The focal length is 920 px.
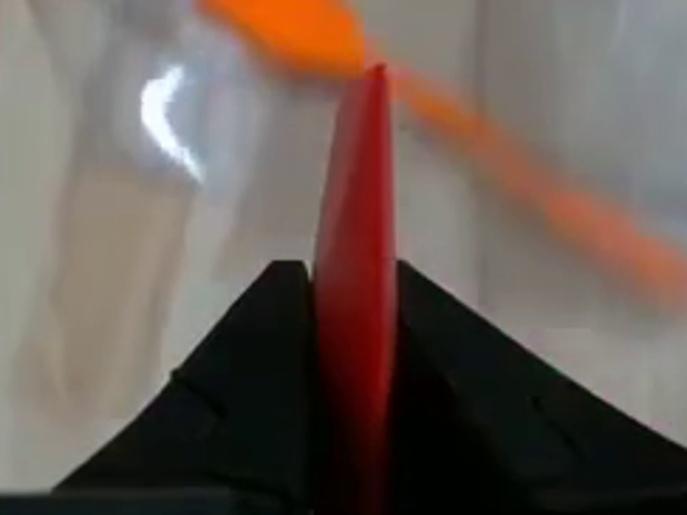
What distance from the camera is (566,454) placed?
0.215ft

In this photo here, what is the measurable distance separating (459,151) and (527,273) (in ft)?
0.16

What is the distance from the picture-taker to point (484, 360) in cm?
8.1

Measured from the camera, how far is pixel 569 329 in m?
0.31

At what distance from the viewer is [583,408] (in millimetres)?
73

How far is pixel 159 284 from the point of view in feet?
0.95

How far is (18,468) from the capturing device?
26.0cm

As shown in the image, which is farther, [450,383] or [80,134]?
[80,134]

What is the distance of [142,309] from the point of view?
28.5cm

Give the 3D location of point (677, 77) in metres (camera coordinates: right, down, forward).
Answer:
(0.129, -0.070, 0.361)

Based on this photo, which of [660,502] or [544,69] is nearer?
[660,502]

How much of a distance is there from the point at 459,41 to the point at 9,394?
0.676ft

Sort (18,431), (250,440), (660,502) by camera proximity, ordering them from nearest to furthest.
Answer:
(660,502), (250,440), (18,431)

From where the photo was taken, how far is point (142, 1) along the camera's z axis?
334 mm

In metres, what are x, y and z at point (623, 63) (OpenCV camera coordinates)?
(0.108, -0.076, 0.360)

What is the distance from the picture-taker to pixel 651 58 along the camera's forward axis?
14.32 inches

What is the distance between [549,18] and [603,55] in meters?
0.03

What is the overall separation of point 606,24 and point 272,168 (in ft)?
0.50

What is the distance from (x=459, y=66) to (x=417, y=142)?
40 millimetres

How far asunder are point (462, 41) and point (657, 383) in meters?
0.14

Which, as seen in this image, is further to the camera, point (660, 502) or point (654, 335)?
point (654, 335)

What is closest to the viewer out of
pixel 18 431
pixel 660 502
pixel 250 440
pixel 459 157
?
pixel 660 502

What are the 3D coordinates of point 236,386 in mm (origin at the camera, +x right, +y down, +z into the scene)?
(-9, 10, 74)
